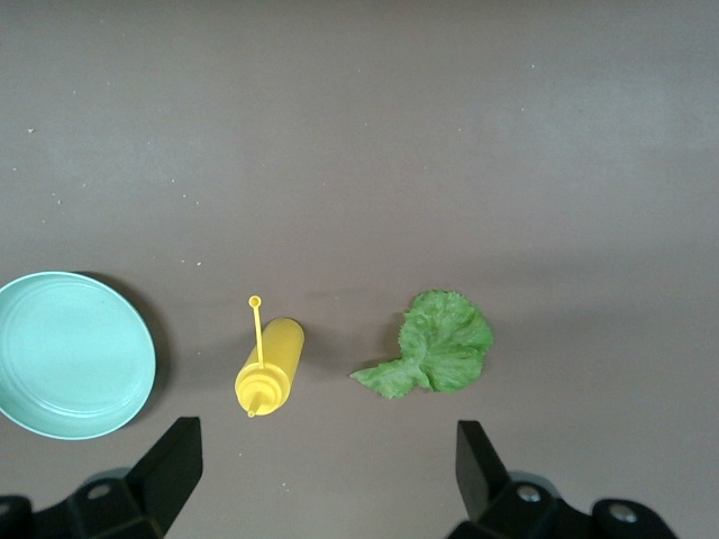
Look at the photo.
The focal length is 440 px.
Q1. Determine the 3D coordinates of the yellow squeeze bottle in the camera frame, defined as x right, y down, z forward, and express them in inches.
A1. (-3.3, 3.7, 14.3)

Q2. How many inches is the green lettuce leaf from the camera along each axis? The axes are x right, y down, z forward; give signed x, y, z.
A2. (3.8, 3.0, 20.0)

